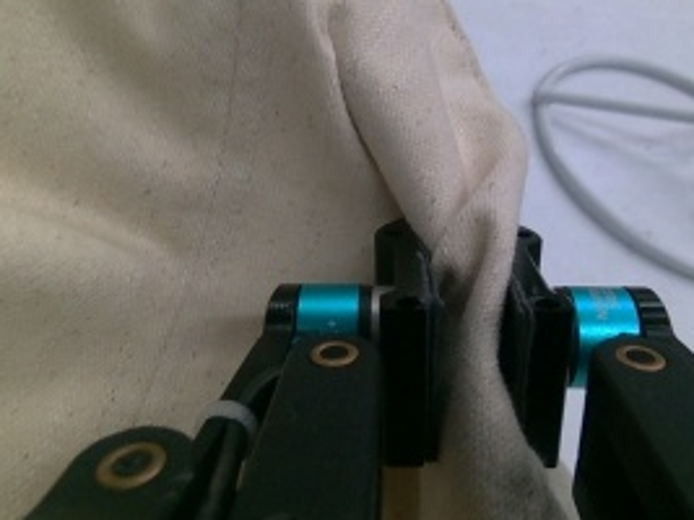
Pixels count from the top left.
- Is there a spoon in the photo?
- No, there isn't.
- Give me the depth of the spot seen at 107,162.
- 15.6 centimeters
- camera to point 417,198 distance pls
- 11.2 centimeters
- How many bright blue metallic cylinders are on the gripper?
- Two blue cylinders.
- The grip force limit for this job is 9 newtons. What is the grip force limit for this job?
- The grip force limit is 9 newtons.
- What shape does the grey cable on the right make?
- The grey cable curves into a rounded loop.
